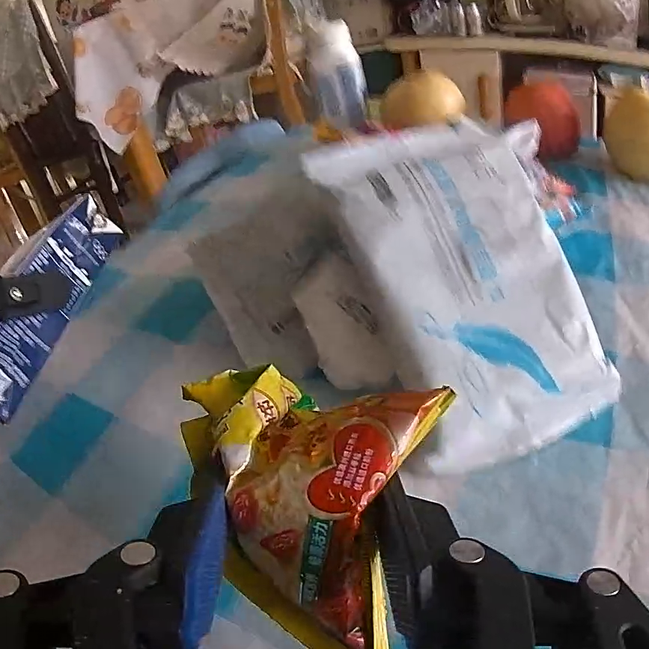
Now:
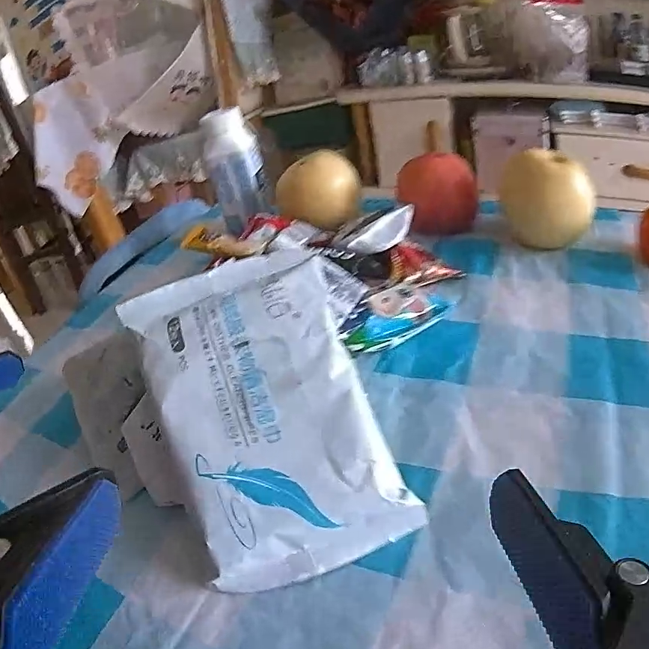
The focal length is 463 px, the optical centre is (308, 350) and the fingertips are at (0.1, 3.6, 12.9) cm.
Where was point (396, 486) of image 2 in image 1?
[601, 356]
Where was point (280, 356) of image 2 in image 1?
[494, 217]
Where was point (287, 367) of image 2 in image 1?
[501, 227]
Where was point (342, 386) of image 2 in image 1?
[554, 253]
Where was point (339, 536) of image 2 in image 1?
[556, 405]
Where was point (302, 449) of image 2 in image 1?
[525, 309]
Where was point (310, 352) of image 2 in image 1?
[521, 216]
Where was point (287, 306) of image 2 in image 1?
[492, 171]
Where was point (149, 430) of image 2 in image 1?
[333, 297]
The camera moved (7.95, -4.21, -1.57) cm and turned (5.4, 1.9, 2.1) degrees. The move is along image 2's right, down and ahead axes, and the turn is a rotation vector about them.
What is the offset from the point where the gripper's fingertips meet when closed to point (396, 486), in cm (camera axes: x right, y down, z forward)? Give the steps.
In image 1: (601, 356)
Lens distortion: too large to triangulate
Estimated depth ≈ 18.2 cm
Right of the camera ≈ 3.6 cm
Down from the camera ≈ 5.6 cm
From the fingertips = (right, down, depth) - fingertips = (3.6, 5.6, 18.2) - (0.1, 3.6, 12.9) = (3.5, 2.0, 5.3) cm
Between the fingers? no
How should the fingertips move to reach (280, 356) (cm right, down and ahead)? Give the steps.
In image 1: (494, 217)
Lens distortion: too large to triangulate
Estimated depth ≈ 19.2 cm
Right of the camera = (x - centre x) × depth / focal length = (280 - 308) × 19.2 / 463 = -1.2 cm
Down from the camera = (y - centre y) × depth / focal length = (356 - 350) × 19.2 / 463 = 0.2 cm
From the fingertips = (right, down, depth) - fingertips = (-1.2, 0.2, 19.2) - (0.1, 3.6, 12.9) = (-1.3, -3.4, 6.3) cm
Between the fingers? no
